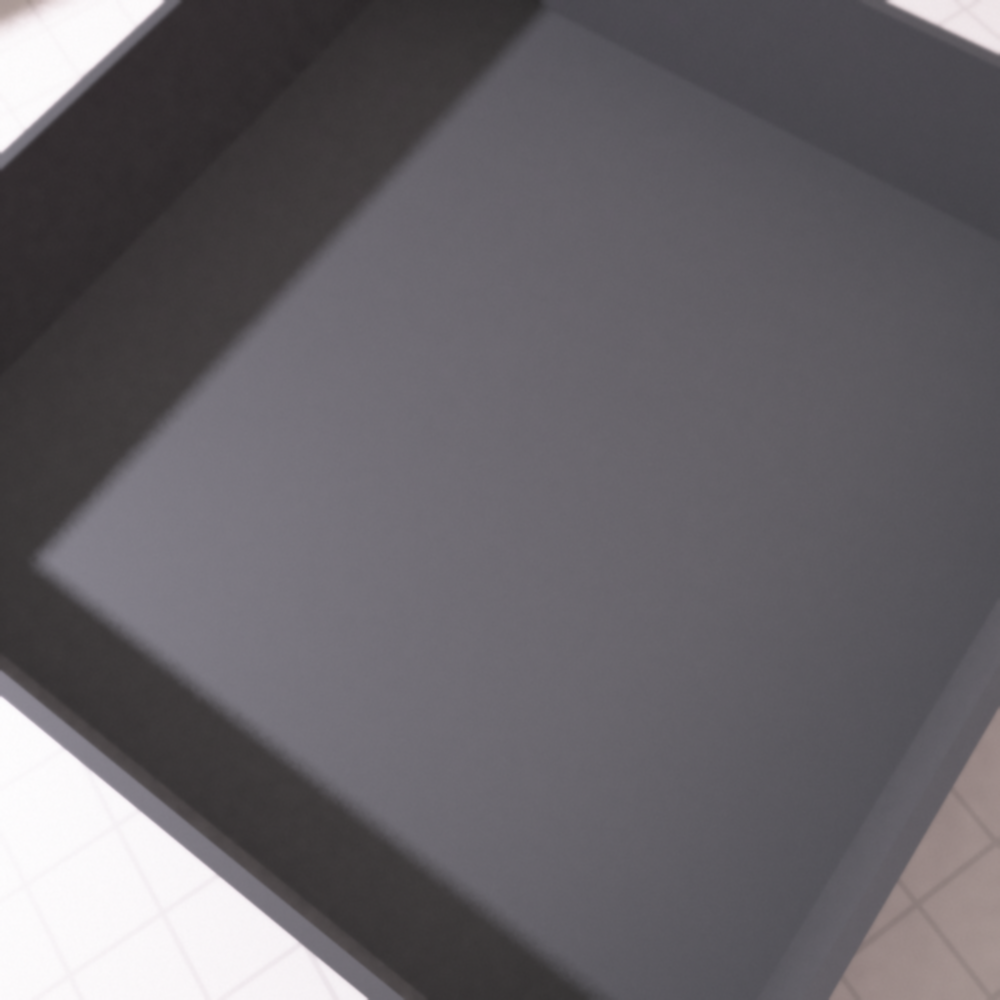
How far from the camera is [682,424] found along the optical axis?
263 mm

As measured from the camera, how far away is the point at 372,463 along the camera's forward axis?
26.2 cm

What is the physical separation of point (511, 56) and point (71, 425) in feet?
0.469

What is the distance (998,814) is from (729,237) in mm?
138

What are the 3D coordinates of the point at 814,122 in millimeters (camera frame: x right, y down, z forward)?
(74, -89, 285)

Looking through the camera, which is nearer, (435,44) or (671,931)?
(671,931)

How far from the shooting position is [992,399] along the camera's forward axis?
26.2 centimetres

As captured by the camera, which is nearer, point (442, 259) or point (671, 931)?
point (671, 931)

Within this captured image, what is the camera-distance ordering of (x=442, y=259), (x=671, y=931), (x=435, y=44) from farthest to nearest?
(x=435, y=44)
(x=442, y=259)
(x=671, y=931)

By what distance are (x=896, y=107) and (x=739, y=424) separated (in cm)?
7.9

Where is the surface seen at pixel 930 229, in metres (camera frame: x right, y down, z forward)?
(0.100, -0.063, 0.280)

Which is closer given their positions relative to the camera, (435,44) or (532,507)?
(532,507)

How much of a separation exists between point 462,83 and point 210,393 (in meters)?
0.104

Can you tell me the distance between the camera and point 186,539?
0.257m

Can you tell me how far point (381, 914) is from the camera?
225 mm

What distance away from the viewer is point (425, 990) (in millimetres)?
219

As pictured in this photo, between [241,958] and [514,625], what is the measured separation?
0.082 m

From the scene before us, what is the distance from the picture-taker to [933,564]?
0.248m

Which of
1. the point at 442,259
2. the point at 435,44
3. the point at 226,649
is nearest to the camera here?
the point at 226,649

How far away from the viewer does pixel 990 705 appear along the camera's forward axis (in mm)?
190

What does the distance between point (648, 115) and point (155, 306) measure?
5.05 inches

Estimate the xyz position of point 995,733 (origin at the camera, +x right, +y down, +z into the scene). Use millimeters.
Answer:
(97, 46, 236)

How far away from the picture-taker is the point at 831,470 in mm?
257
